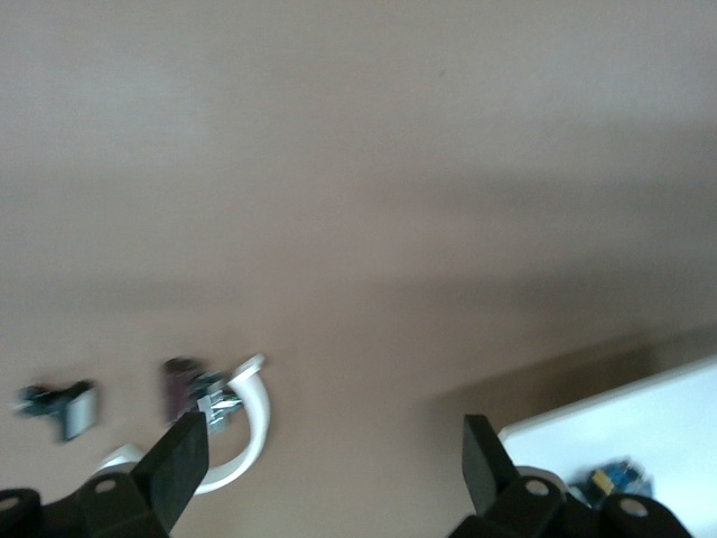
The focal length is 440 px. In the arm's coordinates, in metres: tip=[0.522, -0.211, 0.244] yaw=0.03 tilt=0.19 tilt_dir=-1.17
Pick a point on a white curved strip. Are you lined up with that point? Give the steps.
White curved strip: at (251, 416)
Going straight down, the gripper lands at: (332, 272)
Error right in the image ≈ -0.088 m
Error up in the image ≈ -0.151 m
Image right, in the arm's axes = (cos(yaw), sin(yaw)) = (cos(0.03), sin(0.03)) = (1.000, 0.030)
Image up, in the arm's axes = (-sin(yaw), cos(yaw)) = (-0.030, 1.000)
Move = error right * image right + error up * image up = -0.088 * (1.000, 0.030) + (-0.151) * (-0.030, 1.000) = (-0.083, -0.154) m
New position = tip + move = (0.522, -0.211) + (-0.083, -0.154) = (0.439, -0.365) m
Distance to move = sqrt((-0.083)^2 + (-0.154)^2) = 0.175 m
Lined up (within 0.02 m)? 0.175 >= 0.02, so no
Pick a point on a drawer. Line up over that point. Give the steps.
Drawer: at (638, 432)
Going straight down, the gripper lands at: (332, 272)
Error right in the image ≈ 0.267 m
Error up in the image ≈ -0.137 m
Image right, in the arm's axes = (cos(yaw), sin(yaw)) = (cos(0.03), sin(0.03)) = (1.000, 0.030)
Image up, in the arm's axes = (-sin(yaw), cos(yaw)) = (-0.030, 1.000)
Move = error right * image right + error up * image up = 0.267 * (1.000, 0.030) + (-0.137) * (-0.030, 1.000) = (0.271, -0.129) m
New position = tip + move = (0.522, -0.211) + (0.271, -0.129) = (0.793, -0.340) m
Distance to move = sqrt(0.271^2 + (-0.129)^2) = 0.300 m
Already lined up (within 0.02 m)? 0.300 >= 0.02, so no
